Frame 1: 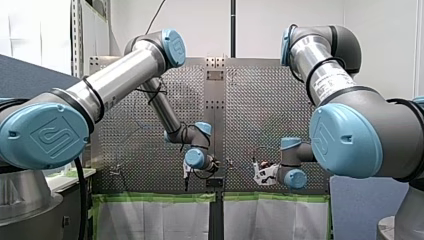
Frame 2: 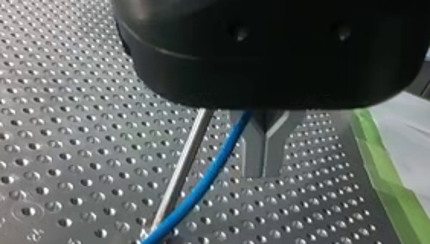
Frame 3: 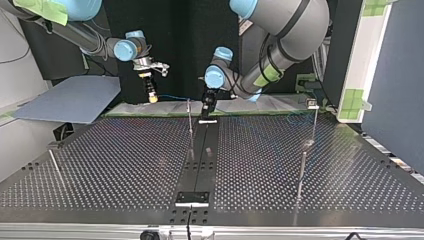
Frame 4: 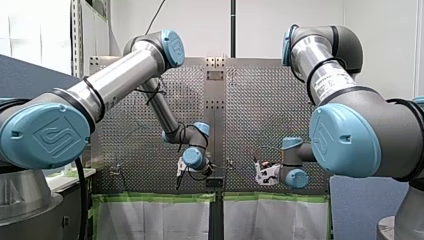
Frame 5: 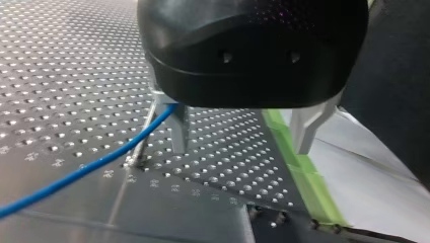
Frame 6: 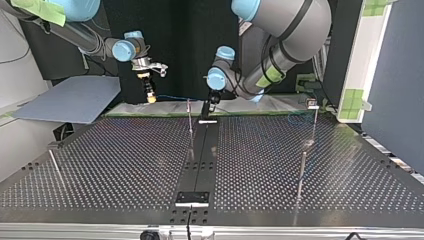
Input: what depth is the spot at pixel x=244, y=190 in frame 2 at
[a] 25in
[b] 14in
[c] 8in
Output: b
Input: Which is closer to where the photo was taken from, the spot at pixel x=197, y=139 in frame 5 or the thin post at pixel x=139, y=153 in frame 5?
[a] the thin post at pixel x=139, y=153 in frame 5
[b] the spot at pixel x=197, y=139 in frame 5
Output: a
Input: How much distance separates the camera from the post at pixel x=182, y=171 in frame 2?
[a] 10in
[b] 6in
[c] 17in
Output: a
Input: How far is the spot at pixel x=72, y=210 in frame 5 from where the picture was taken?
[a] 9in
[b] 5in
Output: a
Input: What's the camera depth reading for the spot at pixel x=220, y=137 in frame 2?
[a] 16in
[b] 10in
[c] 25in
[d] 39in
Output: a
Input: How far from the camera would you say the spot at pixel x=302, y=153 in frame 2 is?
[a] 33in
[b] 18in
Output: b
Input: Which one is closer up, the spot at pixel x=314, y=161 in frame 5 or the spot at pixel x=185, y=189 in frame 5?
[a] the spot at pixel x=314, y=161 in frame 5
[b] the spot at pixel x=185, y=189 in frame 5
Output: b
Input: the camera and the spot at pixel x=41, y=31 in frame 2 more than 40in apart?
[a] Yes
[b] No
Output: b
